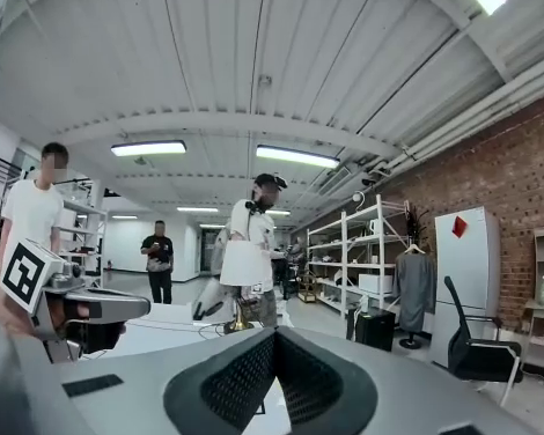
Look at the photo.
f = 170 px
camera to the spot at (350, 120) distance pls About 211.7 centimetres
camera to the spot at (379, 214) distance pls About 217.7 centimetres
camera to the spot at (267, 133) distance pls About 253.0 centimetres
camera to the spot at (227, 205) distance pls About 548.1 centimetres
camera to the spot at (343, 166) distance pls About 315.2 centimetres
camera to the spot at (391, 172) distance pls About 252.0 centimetres
